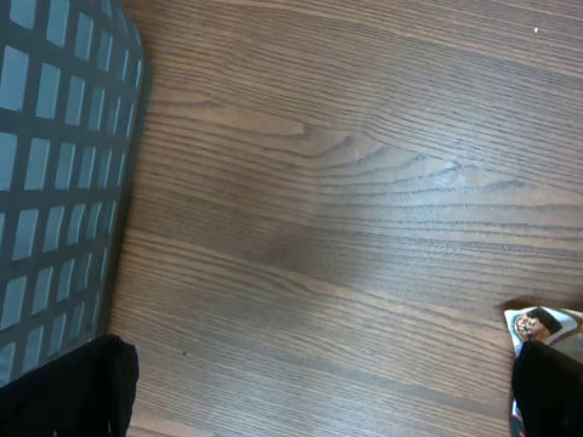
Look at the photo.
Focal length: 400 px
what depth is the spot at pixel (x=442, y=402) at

I'd estimate 33.1cm.

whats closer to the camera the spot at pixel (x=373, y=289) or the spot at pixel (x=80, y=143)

The spot at pixel (x=80, y=143) is nearer.

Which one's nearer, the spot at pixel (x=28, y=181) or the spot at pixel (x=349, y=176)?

The spot at pixel (x=28, y=181), it seems.

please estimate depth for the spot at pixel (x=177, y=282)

I'd say 35.2cm.

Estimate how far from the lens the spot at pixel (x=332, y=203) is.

The spot at pixel (x=332, y=203) sits about 33.1cm away.

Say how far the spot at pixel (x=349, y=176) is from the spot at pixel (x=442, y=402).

Approximately 21.2cm.

